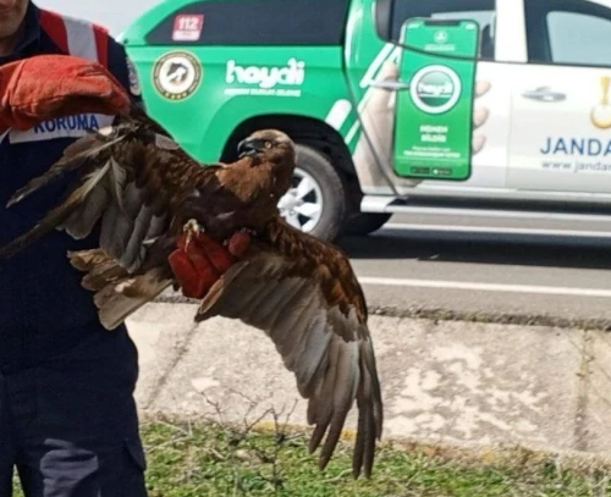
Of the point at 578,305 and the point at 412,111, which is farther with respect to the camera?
the point at 412,111

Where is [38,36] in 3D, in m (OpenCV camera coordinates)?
(-0.61, -0.49, 2.56)

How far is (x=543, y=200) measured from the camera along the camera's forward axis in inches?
323

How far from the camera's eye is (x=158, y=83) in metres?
8.65

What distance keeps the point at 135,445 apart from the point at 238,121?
588cm

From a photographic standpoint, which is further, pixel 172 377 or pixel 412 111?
pixel 412 111

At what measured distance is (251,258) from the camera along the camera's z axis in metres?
2.99

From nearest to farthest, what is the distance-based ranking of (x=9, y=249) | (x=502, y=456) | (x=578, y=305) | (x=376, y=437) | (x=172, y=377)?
(x=9, y=249), (x=376, y=437), (x=502, y=456), (x=172, y=377), (x=578, y=305)

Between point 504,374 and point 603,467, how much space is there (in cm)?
94

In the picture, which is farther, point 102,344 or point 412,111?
point 412,111

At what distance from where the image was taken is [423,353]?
5.58 m

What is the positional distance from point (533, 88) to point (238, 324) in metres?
3.27

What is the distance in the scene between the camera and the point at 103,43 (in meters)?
2.70

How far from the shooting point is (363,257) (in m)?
8.47

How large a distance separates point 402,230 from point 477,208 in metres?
1.49

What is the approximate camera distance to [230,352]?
220 inches

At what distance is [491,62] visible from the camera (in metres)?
8.04

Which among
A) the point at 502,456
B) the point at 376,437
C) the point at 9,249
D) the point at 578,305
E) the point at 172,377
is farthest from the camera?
the point at 578,305

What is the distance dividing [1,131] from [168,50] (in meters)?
6.48

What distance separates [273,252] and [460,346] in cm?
276

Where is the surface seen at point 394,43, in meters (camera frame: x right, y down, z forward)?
(0.64, -1.48, 8.19)

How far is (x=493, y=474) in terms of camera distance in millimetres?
4534

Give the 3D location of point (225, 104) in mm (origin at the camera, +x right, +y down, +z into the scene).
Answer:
(-597, -1077, 8443)
